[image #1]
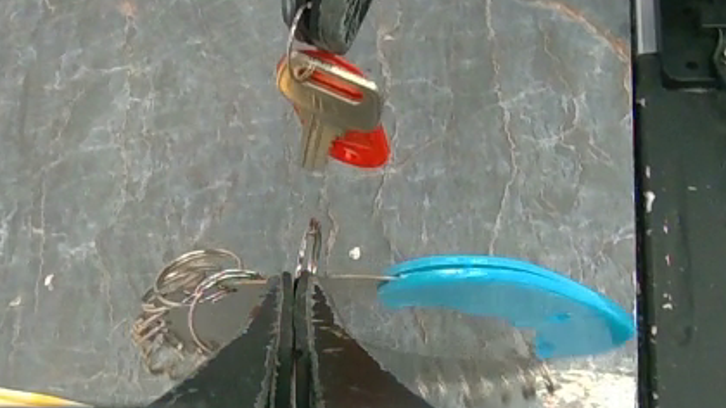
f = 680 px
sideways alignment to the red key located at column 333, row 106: 0.8 centimeters to the right
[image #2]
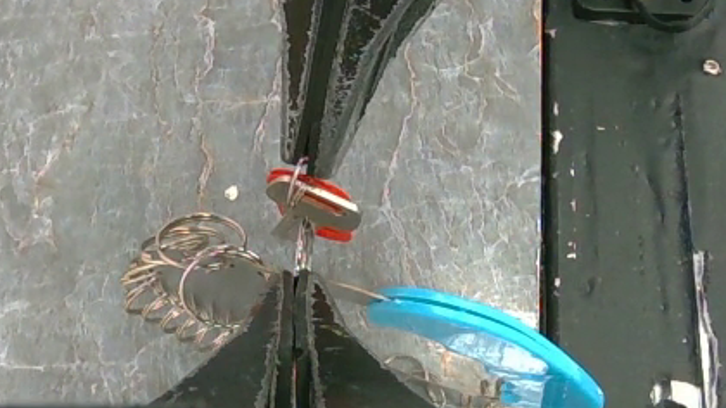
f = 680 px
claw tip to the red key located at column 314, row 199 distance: 2.0 centimeters
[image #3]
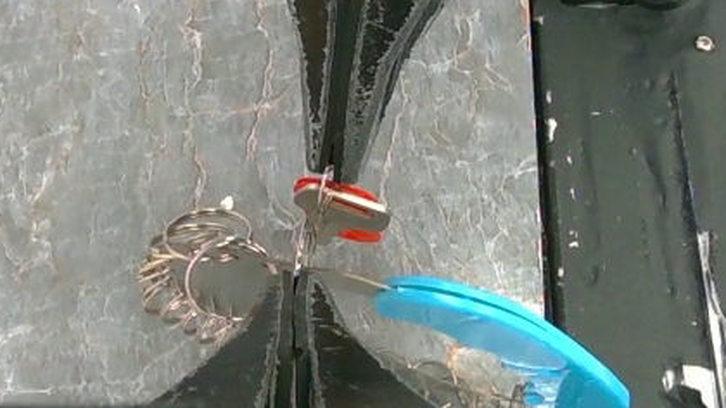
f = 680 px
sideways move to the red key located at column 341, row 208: 1.0 centimeters to the right
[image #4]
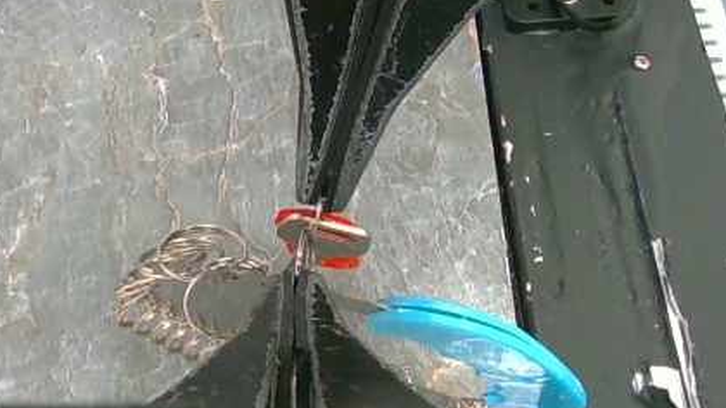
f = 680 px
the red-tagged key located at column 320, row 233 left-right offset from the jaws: 0.6 centimeters to the right
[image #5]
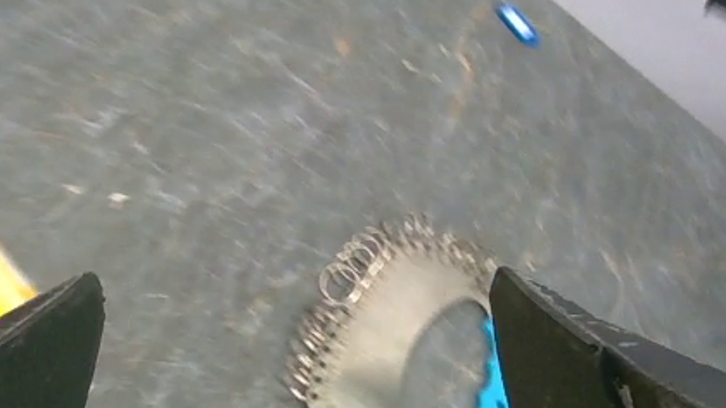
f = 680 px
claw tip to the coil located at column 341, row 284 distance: 26.1 centimeters
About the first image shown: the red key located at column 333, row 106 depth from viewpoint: 14.7 centimeters
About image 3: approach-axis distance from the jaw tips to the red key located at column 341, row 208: 1.5 centimeters
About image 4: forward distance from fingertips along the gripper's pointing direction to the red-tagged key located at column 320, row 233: 1.3 centimeters
